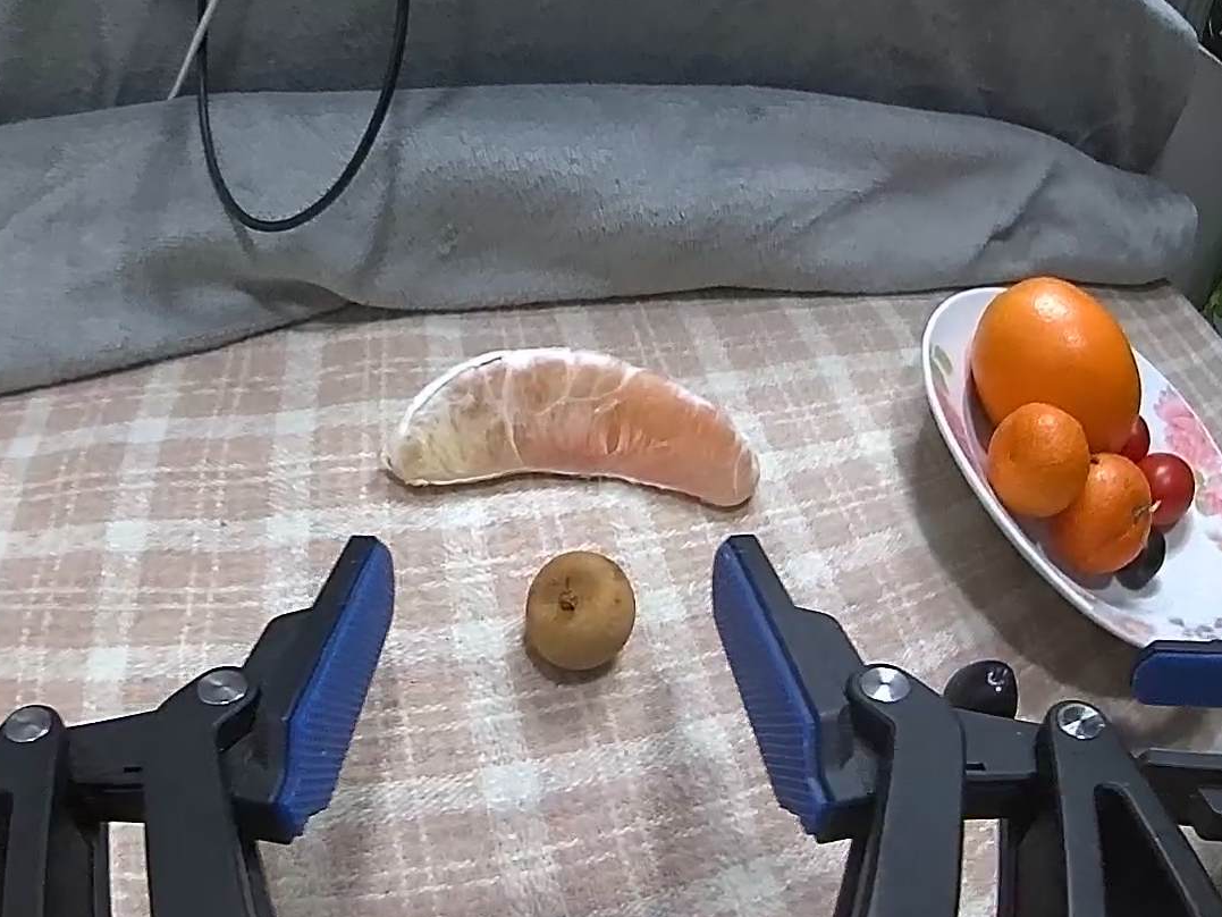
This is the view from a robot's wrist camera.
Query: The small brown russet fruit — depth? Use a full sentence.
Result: The depth at the small brown russet fruit is 15.0 cm.
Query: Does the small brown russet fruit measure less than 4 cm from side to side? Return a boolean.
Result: True
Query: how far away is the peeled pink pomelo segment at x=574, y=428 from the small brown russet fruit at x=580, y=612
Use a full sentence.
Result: The Euclidean distance from the small brown russet fruit to the peeled pink pomelo segment measures 6.5 cm.
